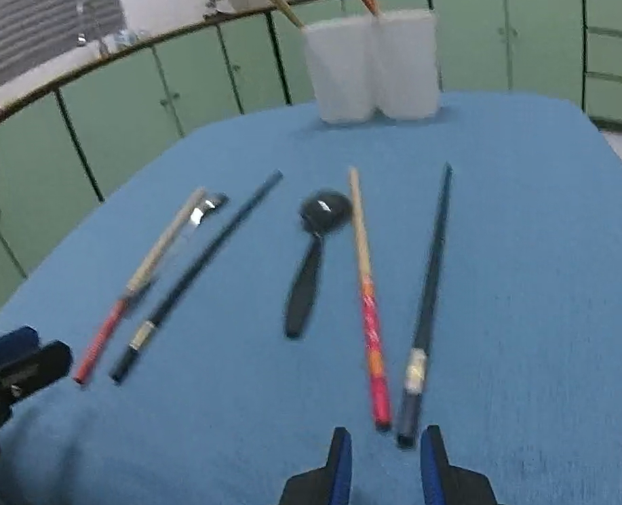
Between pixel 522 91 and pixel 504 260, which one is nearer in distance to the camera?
pixel 504 260

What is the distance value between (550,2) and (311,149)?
1.811 m

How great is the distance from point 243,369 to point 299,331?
3.2cm

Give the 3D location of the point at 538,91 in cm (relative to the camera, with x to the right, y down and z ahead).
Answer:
(105.1, -85.0, 172.3)

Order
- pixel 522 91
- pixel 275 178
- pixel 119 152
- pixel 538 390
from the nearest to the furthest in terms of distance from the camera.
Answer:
pixel 538 390
pixel 275 178
pixel 119 152
pixel 522 91

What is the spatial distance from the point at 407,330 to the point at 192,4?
2.880 m

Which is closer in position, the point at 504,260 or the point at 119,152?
the point at 504,260

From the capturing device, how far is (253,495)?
131mm

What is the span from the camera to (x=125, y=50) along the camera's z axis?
1.487 m

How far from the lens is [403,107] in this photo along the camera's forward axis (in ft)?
1.458

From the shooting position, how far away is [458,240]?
228mm

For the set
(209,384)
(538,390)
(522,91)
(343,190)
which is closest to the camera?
(538,390)

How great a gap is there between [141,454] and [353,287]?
134 millimetres

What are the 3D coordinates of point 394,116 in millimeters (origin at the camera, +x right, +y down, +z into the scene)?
(89, -159, 456)

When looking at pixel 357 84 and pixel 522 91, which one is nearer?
pixel 357 84

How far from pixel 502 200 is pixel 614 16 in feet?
6.244

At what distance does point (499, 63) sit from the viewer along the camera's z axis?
1.750m

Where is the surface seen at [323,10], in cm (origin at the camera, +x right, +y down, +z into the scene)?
(0.9, -135.2, 203.4)

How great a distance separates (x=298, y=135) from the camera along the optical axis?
18.67 inches

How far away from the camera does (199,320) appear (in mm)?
227

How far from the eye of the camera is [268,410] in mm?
163

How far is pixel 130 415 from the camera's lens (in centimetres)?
18.0

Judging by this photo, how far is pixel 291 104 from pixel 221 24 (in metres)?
0.744
